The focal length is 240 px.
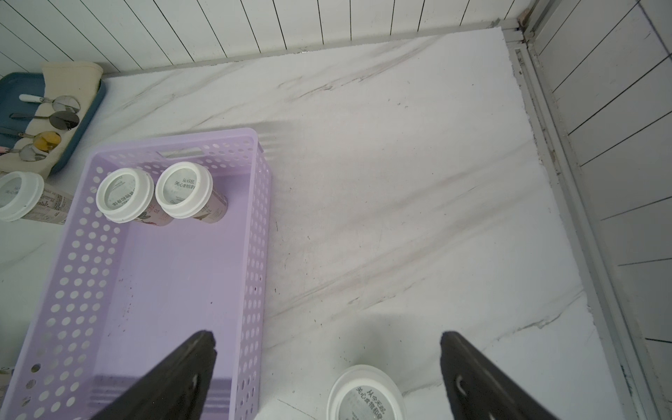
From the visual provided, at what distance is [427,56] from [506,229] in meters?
0.301

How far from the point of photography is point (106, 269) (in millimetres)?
346

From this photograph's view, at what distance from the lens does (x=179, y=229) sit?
369 millimetres

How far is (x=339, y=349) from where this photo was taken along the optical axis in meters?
0.289

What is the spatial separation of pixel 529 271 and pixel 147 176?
512mm

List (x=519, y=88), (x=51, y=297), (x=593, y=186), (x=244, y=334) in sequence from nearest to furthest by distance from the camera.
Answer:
(x=244, y=334) < (x=51, y=297) < (x=593, y=186) < (x=519, y=88)

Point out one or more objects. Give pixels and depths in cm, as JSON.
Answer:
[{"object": "yogurt cup", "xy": [364, 394], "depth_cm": 21.6}]

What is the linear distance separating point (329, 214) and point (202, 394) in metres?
0.270

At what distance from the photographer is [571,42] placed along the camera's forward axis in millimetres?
364

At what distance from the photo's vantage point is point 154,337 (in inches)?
12.64

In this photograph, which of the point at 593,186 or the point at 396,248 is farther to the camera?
the point at 593,186

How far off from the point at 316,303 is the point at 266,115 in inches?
12.16

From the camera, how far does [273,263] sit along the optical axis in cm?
33.5

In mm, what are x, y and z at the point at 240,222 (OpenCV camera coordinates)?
(-132, 18, 359)

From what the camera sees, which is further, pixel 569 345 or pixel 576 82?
pixel 576 82

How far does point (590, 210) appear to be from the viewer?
33.7 cm

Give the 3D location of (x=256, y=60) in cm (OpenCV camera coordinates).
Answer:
(-14.0, -27.8, 46.8)

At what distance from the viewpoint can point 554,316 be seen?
27.0 cm
